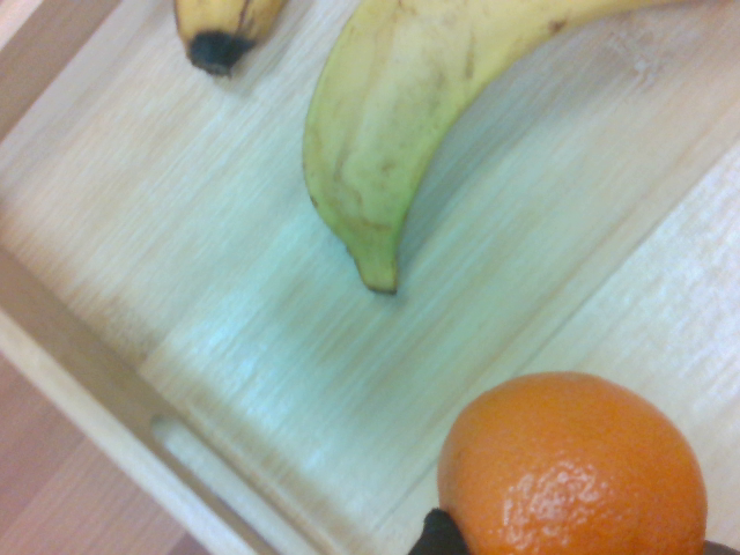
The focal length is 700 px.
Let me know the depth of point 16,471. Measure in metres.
0.212 m.
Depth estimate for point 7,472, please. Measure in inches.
8.4 in.
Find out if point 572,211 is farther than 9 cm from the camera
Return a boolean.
True
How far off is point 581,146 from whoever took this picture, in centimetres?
19.2 cm.
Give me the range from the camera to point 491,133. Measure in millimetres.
193 mm.
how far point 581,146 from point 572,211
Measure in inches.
0.7 in.
